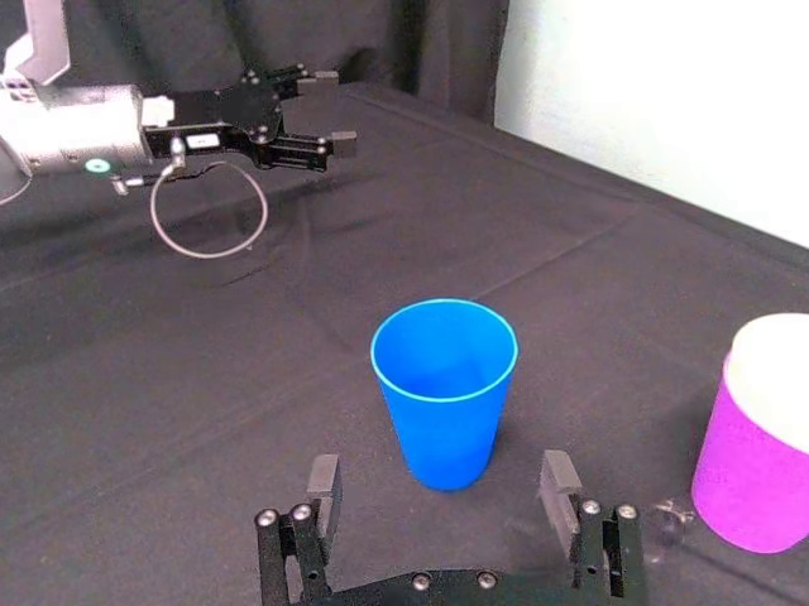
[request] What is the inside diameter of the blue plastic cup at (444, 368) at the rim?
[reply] 6.0 cm
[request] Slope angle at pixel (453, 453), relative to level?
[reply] 83°
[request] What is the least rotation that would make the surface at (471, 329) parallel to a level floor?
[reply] 84°
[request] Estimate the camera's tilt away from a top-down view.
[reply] 51°
